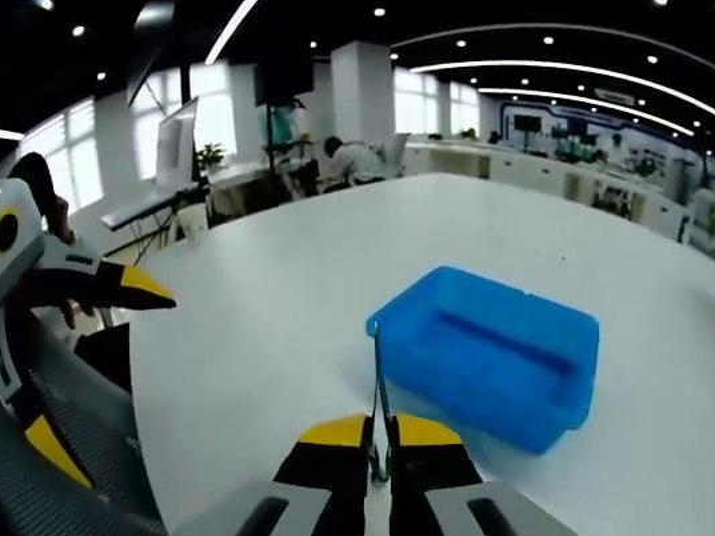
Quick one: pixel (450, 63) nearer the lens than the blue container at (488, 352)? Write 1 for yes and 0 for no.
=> 0
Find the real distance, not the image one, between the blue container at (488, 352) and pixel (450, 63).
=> Close to 560.8cm.
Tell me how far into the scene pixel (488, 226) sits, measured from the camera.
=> Pixel (488, 226) sits about 52.3cm away.
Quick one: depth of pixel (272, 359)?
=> Estimated at 24.7cm.
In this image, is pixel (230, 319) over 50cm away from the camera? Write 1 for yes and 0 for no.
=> 0
